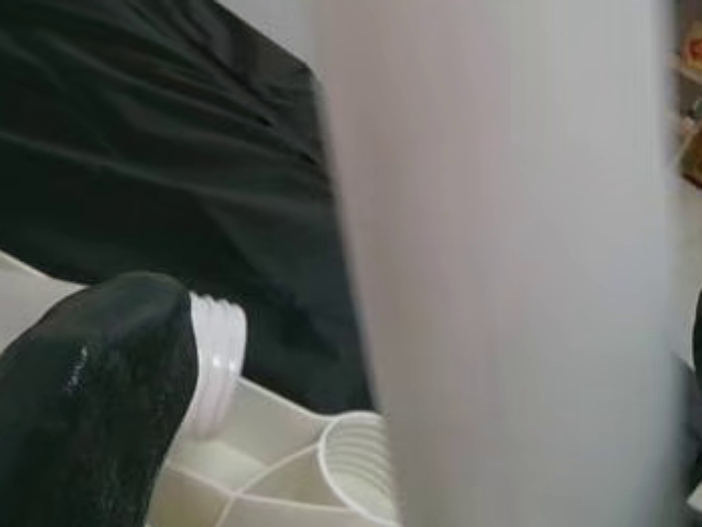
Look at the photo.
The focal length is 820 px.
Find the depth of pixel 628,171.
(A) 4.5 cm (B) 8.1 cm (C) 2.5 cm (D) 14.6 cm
B
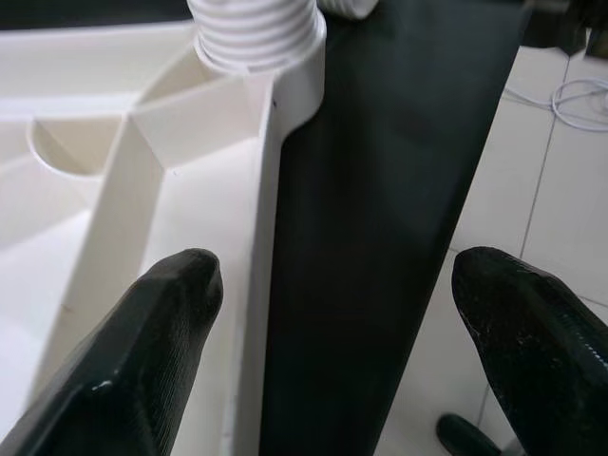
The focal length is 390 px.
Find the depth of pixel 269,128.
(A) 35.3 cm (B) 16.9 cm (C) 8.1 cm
B
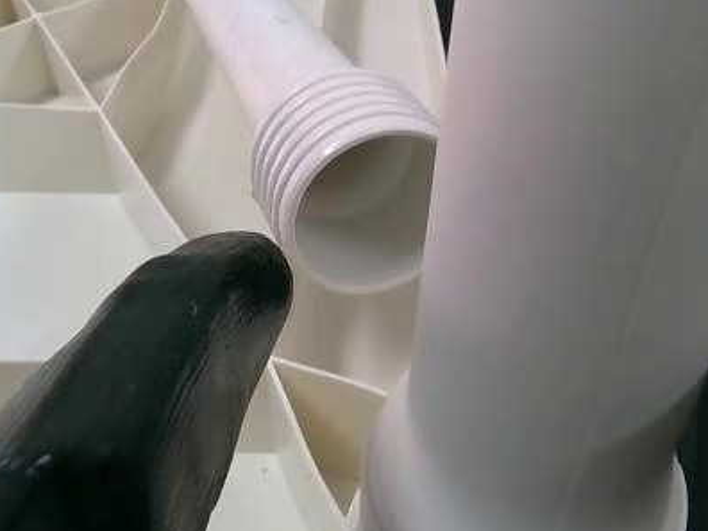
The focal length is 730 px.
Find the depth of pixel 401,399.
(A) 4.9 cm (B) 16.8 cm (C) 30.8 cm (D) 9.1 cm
D
